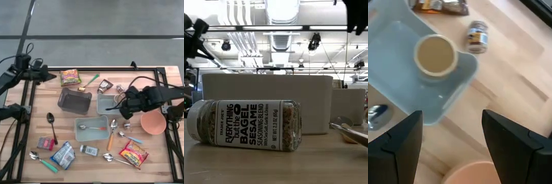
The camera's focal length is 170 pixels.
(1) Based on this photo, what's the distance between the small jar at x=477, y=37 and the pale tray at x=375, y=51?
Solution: About 197 millimetres.
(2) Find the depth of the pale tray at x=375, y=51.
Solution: About 302 millimetres.
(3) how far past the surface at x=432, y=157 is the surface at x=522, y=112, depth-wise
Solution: About 60 millimetres.
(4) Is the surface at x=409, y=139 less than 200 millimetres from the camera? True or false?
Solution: True.
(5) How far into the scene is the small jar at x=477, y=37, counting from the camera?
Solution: About 321 millimetres.
